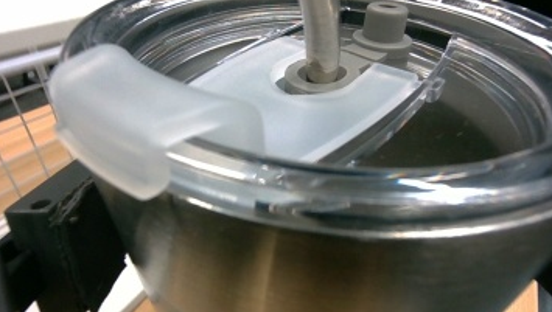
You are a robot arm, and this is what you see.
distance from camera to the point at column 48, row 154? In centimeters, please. 39 cm
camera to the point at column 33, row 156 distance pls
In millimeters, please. 390 mm
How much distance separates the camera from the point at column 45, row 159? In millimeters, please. 387 mm
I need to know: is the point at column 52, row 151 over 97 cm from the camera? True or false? false
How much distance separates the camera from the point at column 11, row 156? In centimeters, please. 39 cm
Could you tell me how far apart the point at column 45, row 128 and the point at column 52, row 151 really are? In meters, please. 0.06 m
